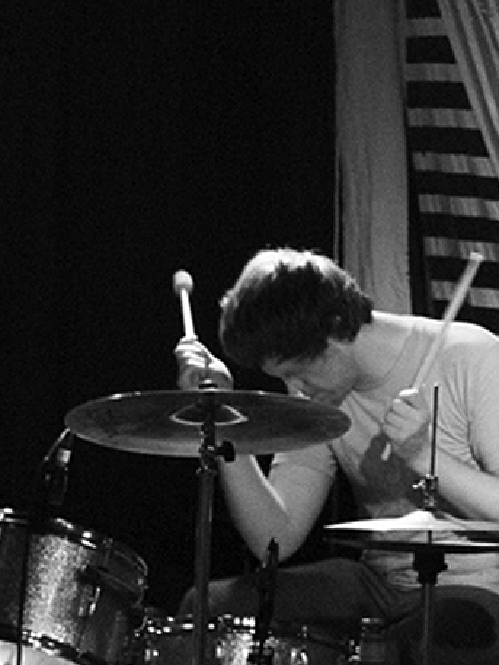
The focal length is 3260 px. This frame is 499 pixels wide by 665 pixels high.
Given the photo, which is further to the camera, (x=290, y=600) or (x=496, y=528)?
(x=290, y=600)

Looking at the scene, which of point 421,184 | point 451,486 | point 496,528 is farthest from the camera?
point 421,184

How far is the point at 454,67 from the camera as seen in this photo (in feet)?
29.1

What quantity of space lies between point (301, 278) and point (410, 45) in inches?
67.9

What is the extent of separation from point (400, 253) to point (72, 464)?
111 centimetres

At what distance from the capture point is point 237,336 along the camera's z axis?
7745 mm

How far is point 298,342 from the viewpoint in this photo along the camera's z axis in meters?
7.58

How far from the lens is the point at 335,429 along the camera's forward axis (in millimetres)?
6753

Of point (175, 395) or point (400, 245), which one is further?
point (400, 245)

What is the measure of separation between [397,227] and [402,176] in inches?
5.8

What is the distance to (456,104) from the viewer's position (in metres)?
8.87

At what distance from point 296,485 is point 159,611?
1.16 m

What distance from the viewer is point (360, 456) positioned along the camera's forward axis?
8.18 metres

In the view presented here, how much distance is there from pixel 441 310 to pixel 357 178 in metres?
0.66

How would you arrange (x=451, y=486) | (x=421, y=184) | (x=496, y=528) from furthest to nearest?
1. (x=421, y=184)
2. (x=451, y=486)
3. (x=496, y=528)

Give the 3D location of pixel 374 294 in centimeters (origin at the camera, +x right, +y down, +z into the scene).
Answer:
(35, -11, 915)

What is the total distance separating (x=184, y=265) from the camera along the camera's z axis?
363 inches

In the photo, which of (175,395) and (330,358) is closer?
(175,395)

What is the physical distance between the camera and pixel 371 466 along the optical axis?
26.6 ft

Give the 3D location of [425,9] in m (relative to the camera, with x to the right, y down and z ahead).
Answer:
(0.49, -0.90, 9.07)

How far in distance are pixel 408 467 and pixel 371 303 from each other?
407 millimetres

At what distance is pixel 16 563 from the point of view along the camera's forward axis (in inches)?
269

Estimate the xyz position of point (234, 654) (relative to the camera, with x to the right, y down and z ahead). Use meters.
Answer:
(-0.03, 0.67, 6.82)
